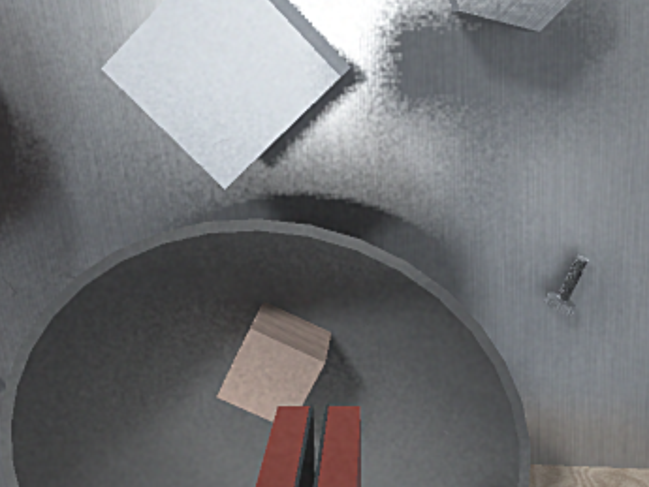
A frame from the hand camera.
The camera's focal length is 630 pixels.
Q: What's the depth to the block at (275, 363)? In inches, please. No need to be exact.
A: 8
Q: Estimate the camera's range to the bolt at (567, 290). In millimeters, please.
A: 197
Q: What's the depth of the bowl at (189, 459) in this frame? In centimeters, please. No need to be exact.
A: 23
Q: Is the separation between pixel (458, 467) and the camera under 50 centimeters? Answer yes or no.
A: Yes.
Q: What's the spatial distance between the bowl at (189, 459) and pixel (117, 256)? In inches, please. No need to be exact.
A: 4
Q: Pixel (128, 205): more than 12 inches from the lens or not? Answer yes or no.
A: No.
